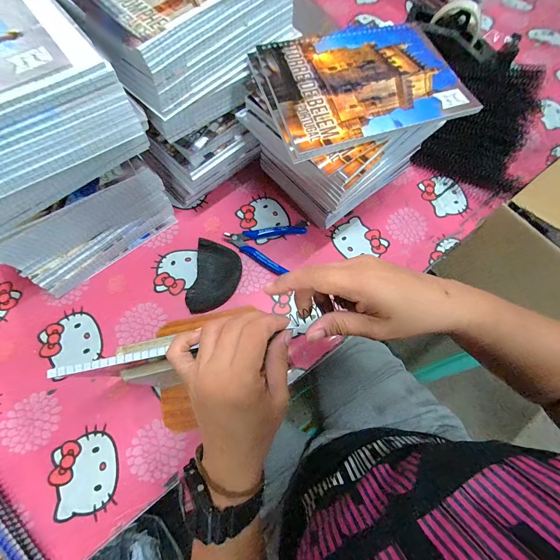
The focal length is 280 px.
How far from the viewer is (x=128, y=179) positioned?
1.128 ft

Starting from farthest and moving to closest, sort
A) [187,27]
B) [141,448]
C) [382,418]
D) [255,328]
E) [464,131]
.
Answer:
[464,131] > [382,418] > [141,448] > [187,27] > [255,328]

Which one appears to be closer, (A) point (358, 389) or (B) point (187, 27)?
(B) point (187, 27)

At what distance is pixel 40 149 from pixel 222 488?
31.6cm

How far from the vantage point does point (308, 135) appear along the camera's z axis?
0.28m

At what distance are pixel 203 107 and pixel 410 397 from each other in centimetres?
50.4

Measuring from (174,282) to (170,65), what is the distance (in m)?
0.25

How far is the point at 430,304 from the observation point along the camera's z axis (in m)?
0.20

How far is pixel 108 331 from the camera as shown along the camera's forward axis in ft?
1.22

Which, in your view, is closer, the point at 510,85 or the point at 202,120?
the point at 202,120

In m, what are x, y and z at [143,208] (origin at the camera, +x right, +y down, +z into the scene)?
(-0.192, -0.099, 0.395)

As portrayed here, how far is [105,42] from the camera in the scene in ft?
0.85

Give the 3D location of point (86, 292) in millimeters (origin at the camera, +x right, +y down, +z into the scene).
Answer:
(-273, 18, 392)

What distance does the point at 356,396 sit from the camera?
0.46 metres

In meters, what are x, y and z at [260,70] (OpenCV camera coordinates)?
(-0.021, -0.225, 0.311)

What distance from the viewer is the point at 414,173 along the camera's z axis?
1.650 feet

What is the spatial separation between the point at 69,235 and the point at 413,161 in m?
0.54

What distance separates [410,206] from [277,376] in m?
0.39

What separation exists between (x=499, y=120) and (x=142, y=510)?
0.77 meters

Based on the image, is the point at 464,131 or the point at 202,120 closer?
the point at 202,120

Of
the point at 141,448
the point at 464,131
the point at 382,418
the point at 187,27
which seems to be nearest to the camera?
the point at 187,27

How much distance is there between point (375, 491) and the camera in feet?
0.79

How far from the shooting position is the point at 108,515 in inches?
11.76
